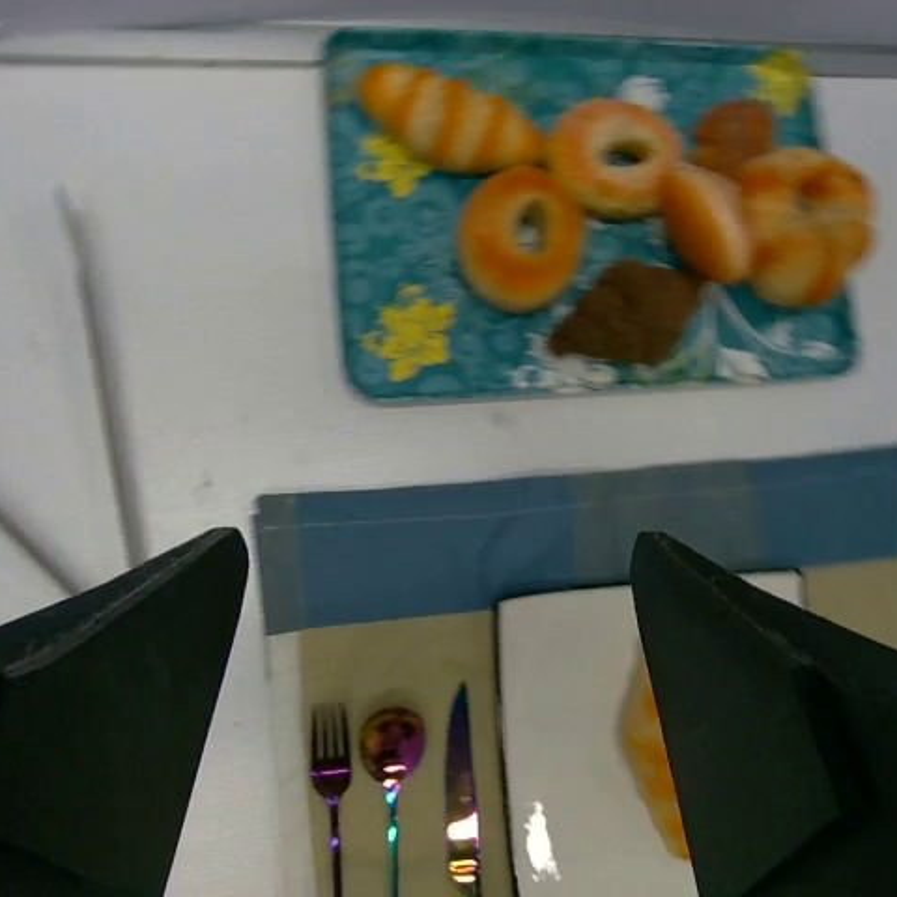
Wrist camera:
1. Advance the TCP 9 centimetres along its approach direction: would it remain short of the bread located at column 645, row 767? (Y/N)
N
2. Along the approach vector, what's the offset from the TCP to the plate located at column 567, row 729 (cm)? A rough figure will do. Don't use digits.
eight centimetres
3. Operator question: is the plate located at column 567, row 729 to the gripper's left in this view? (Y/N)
N
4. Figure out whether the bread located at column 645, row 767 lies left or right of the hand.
right
